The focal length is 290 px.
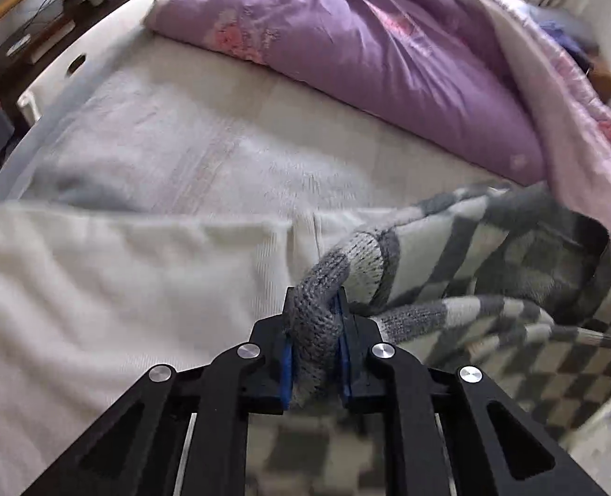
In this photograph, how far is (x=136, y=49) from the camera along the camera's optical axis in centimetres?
28.3

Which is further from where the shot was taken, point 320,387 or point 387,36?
point 387,36

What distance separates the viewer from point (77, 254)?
194mm

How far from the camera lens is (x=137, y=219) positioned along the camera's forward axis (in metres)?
0.222

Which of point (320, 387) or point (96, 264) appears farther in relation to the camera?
point (96, 264)

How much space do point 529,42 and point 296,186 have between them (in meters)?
0.516

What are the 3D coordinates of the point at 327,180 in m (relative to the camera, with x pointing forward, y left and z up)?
(0.281, -0.022, 0.067)

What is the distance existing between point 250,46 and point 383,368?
368 mm

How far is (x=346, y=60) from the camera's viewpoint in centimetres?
29.0

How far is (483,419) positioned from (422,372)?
2.2cm

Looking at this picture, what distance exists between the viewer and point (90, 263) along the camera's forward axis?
19.7cm

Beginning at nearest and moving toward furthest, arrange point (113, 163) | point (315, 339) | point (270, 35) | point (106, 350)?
point (315, 339) → point (106, 350) → point (113, 163) → point (270, 35)

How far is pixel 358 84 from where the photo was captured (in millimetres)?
304

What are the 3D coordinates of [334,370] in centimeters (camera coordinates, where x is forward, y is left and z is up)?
(9.3, -1.0, -4.3)

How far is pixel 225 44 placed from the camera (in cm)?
29.2

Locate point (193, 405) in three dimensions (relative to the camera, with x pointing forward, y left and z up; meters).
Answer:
(0.067, 0.031, -0.044)

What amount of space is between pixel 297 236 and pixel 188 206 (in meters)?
0.101

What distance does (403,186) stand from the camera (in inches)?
11.88

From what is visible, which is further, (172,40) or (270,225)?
(172,40)

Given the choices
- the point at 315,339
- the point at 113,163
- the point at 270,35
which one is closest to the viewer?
the point at 315,339

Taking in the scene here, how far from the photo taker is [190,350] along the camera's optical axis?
20.0cm

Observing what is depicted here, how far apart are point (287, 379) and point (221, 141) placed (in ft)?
0.833

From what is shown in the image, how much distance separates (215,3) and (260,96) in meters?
0.162
